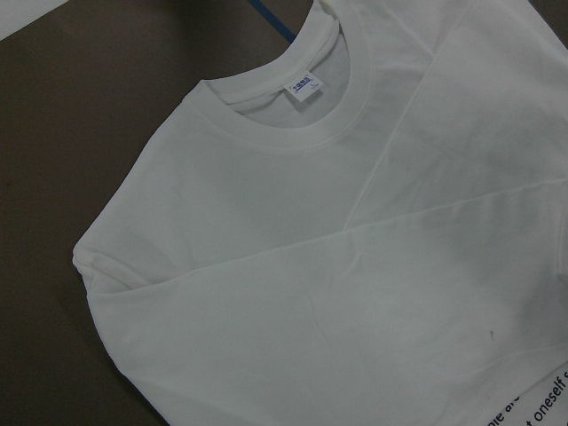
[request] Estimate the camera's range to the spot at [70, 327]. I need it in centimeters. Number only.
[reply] 30.8
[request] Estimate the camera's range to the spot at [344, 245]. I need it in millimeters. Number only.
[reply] 349
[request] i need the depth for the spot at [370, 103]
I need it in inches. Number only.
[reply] 15.3
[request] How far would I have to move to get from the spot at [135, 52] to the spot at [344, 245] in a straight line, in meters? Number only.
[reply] 0.257
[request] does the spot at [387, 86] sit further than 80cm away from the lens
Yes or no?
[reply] No.
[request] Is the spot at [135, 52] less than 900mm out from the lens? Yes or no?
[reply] Yes.
